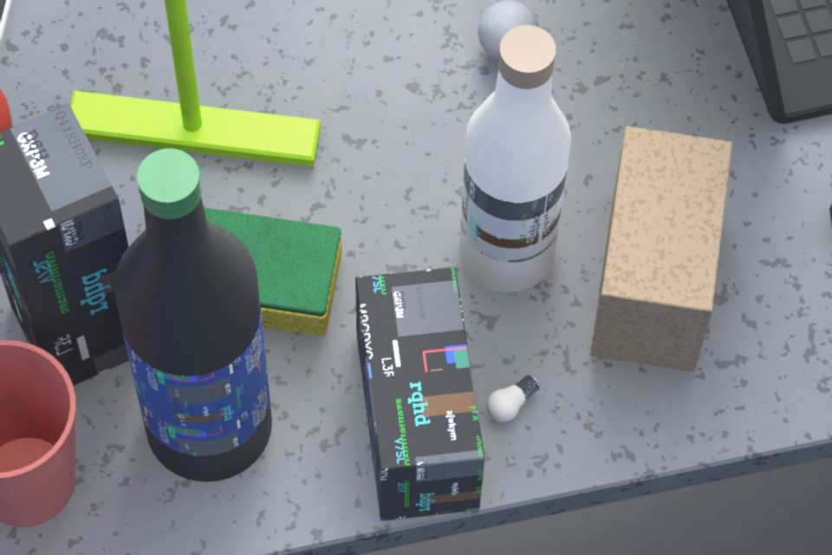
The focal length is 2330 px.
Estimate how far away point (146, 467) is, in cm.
138.4
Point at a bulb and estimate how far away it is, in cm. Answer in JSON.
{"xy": [511, 398], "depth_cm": 138.7}
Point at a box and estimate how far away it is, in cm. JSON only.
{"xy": [662, 249], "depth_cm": 136.0}
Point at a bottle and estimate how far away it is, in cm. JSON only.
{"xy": [193, 329], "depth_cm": 120.7}
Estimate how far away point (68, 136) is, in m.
1.264
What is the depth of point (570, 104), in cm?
150.2
